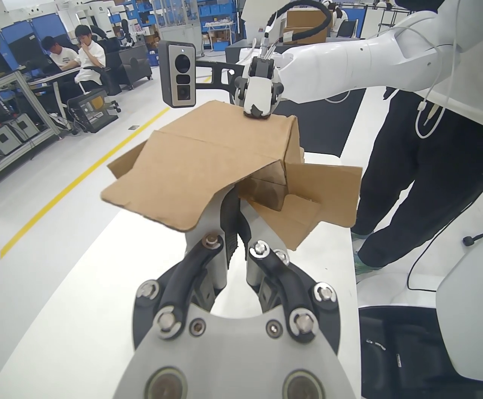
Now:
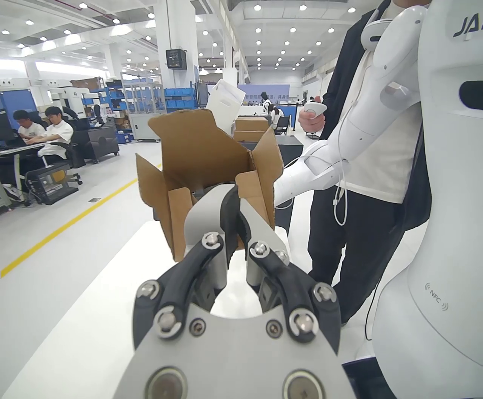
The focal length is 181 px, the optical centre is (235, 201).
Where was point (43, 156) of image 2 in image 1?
[80, 82]
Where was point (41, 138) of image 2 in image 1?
[75, 63]
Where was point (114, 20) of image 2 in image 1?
out of view
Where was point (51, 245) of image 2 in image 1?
[101, 169]
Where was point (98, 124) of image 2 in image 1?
[128, 43]
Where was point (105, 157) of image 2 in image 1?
[139, 82]
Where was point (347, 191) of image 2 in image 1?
[439, 111]
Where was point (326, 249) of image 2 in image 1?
[383, 188]
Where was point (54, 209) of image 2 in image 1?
[99, 137]
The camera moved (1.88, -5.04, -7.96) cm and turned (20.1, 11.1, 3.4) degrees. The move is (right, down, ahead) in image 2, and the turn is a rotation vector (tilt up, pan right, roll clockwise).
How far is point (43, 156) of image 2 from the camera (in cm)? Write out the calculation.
In image 1: (80, 82)
Lens distortion: too large to triangulate
Estimated depth ≈ 232.7 cm
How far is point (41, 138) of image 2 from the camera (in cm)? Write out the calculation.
In image 1: (75, 63)
Lens distortion: too large to triangulate
Estimated depth ≈ 239.5 cm
